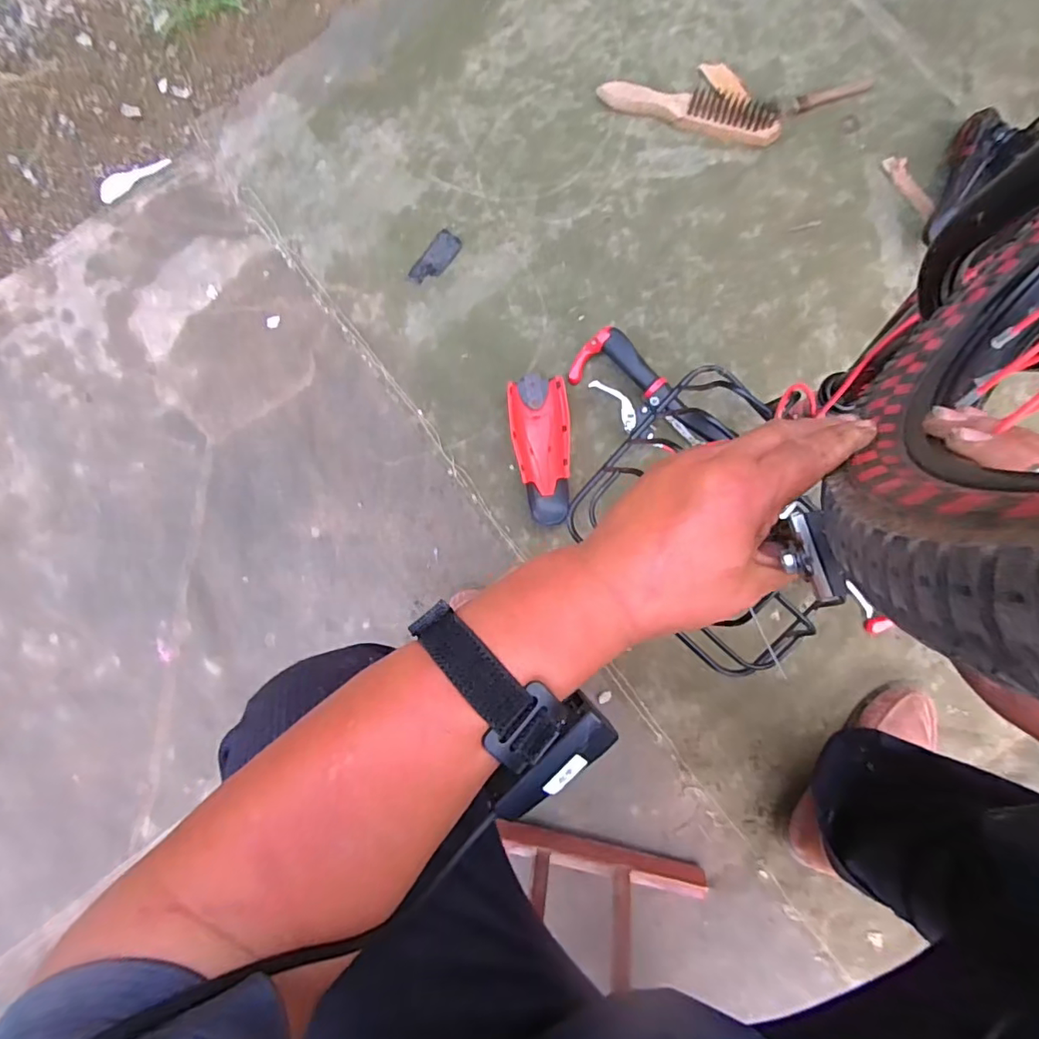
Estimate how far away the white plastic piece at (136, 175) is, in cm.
79.5
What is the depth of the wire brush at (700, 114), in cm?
76.7
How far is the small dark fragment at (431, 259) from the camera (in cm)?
76.8
